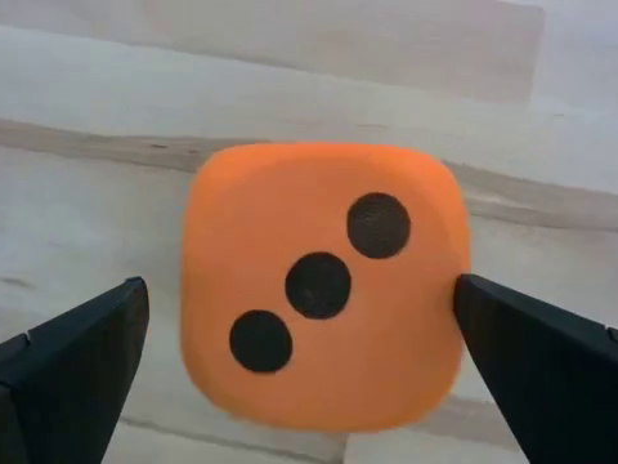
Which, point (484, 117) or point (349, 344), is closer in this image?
point (349, 344)

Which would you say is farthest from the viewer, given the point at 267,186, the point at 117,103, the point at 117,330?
the point at 117,103

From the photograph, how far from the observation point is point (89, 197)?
189 mm

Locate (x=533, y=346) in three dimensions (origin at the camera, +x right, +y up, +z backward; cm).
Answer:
(4.3, -2.2, -8.4)

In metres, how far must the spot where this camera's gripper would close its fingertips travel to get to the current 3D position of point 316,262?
0.010

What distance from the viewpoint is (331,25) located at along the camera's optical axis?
189 millimetres

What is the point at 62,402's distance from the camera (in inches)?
2.63

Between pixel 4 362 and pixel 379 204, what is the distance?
0.087 meters

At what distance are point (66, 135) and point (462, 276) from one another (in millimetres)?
181

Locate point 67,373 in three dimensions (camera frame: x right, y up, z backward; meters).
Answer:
(-0.041, -0.024, -0.068)

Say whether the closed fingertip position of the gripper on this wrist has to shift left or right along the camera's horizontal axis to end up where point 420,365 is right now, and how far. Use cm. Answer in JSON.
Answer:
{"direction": "right", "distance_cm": 2.9}

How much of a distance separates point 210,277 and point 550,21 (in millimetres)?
186

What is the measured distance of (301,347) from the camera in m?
0.112

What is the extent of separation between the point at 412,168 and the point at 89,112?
155 millimetres

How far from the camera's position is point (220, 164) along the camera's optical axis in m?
0.109

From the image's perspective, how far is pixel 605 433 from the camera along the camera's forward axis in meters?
0.070

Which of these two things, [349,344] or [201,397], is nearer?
[349,344]

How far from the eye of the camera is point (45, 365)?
6.2cm

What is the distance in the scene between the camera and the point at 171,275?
19.1 cm

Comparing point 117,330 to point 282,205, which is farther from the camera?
point 282,205

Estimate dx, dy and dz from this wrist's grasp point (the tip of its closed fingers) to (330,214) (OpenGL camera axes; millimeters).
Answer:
(4, 22, 0)

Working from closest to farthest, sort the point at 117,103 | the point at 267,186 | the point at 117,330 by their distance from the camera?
the point at 117,330 → the point at 267,186 → the point at 117,103

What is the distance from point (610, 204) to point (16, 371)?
22.3 centimetres

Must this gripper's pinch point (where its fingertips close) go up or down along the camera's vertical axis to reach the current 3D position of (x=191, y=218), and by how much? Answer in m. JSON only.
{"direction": "up", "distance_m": 0.021}

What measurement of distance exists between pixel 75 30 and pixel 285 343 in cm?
17.8

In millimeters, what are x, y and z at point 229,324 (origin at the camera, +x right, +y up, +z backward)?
(-21, -24, -110)

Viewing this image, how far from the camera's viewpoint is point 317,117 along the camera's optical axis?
0.190 meters
